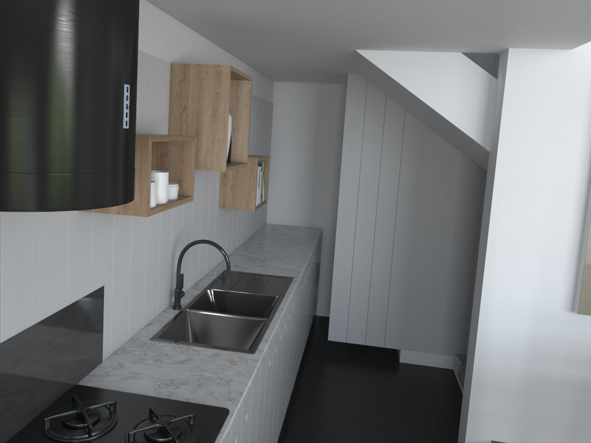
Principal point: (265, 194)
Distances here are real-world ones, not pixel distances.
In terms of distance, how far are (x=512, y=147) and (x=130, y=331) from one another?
2.11m

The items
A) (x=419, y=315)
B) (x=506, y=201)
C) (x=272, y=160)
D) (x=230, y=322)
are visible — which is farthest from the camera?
(x=272, y=160)

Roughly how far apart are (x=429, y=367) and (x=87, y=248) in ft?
10.7

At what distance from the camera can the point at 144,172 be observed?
1616 millimetres

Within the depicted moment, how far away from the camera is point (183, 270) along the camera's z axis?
2764 millimetres

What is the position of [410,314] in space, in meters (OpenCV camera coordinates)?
(1.16, 0.96, 4.08)

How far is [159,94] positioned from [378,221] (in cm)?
235

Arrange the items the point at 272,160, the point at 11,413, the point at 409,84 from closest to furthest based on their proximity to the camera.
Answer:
the point at 11,413, the point at 409,84, the point at 272,160

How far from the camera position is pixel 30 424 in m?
1.49

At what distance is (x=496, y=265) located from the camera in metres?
2.77

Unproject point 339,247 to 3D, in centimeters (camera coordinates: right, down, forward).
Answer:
(59, 43, 413)

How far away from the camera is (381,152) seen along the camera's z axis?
4.00m

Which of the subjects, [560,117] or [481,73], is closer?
[560,117]

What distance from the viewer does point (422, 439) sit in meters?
3.08

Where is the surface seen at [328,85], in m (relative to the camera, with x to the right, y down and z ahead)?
(0.59, -1.04, 4.87)

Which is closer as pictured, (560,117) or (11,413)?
(11,413)

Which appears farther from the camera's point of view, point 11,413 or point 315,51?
point 315,51

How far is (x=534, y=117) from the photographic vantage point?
265 centimetres

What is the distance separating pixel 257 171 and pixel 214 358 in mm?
1565

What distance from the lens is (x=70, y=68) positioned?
36.7 inches

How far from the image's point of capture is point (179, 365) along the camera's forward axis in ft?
6.34

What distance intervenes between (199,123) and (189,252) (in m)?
0.82

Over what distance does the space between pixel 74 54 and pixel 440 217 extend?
350cm
